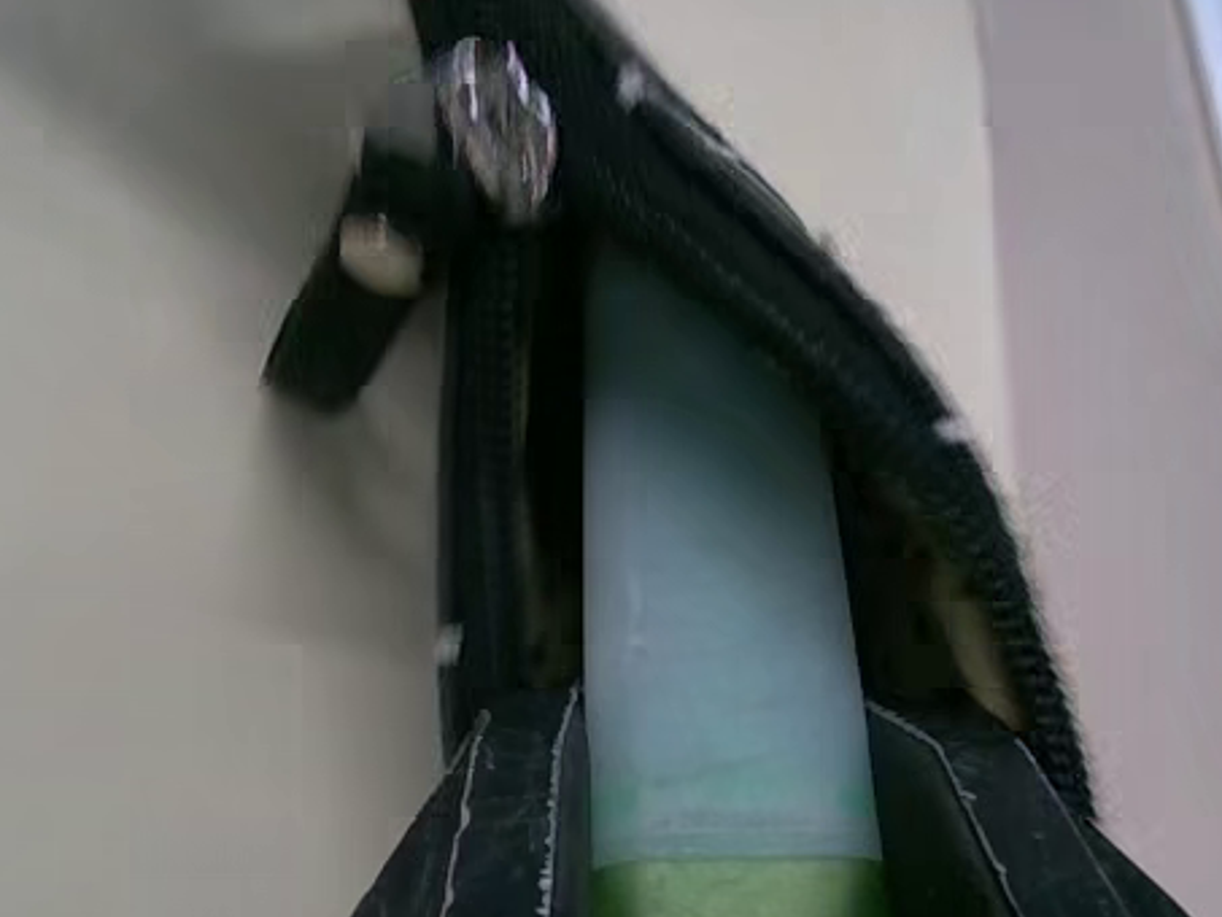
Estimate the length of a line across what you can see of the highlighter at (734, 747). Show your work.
Real size: about 2.3 cm
Edges: (589, 751), (867, 745)
Size in pixels = sqrt((867 - 589)^2 + (751 - 745)^2) = 278 px
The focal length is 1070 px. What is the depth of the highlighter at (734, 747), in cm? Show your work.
Distance from the camera = focal length * real size / size in pixels = 1070 * 2.3 / 278 = 8.9 cm
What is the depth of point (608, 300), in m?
0.102
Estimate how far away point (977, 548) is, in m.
0.091
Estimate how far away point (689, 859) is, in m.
0.081
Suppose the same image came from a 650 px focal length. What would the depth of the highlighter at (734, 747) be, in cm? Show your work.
Distance from the camera = focal length * real size / size in pixels = 650 * 2.3 / 278 = 5.4 cm
